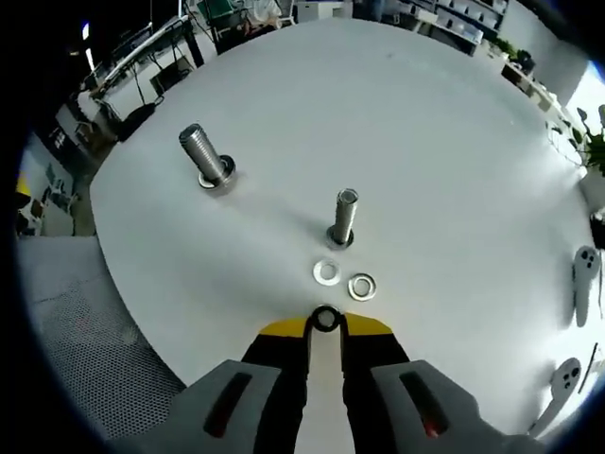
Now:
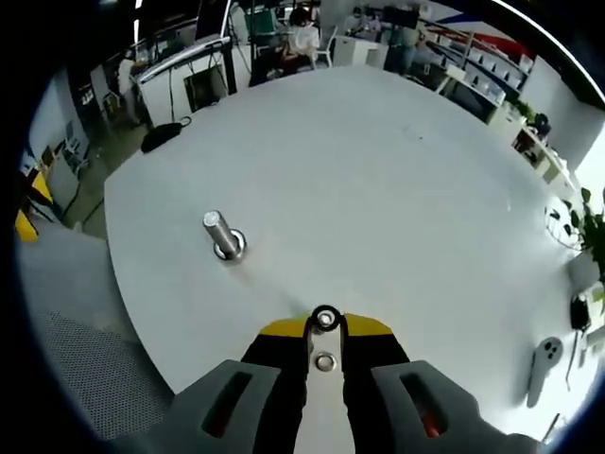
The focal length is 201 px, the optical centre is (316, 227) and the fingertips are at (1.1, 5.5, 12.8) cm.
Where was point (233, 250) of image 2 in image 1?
[220, 175]
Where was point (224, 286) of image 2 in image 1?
[214, 217]
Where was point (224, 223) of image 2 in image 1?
[208, 143]
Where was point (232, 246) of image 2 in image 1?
[217, 170]
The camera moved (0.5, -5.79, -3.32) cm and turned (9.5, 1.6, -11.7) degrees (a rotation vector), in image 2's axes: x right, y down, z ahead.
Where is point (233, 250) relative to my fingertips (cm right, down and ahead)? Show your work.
In image 1: (220, 175)
Lens distortion: too large to triangulate
Depth by eye ~ 18.8 cm
Right of the camera ~ -8.3 cm
Down from the camera ~ 2.2 cm
Offset = (right, down, depth) - fingertips = (-8.3, 2.2, 18.8) - (1.1, 5.5, 12.8) = (-9.4, -3.3, 6.0) cm
Would the fingertips close on that exact spot? no
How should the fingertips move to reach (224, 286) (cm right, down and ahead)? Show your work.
In image 1: (214, 217)
Lens distortion: too large to triangulate
Depth by eye ~ 18.6 cm
Right of the camera ~ -9.6 cm
Down from the camera ~ 6.0 cm
Offset = (right, down, depth) - fingertips = (-9.6, 6.0, 18.6) - (1.1, 5.5, 12.8) = (-10.7, 0.5, 5.8) cm
Would the fingertips close on that exact spot? no
